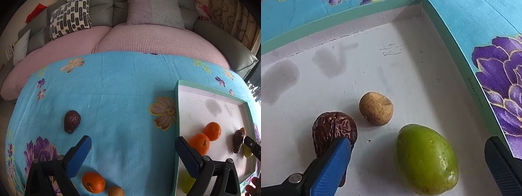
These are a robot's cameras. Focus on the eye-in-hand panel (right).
Query: Work out which of the green fruit at (426, 160) and the tan round fruit at (376, 108) is closer to the camera. Answer in JSON.
Result: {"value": "green fruit"}
Query: How wide is the tan round fruit at (376, 108) where the fingers would close on it (centimetres)? Answer in JSON.
Result: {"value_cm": 2.7}
Query: Give me the depth of the wrinkled brown date at (333, 128). I need it in centimetres. Answer in JSON.
Result: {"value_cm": 12.0}
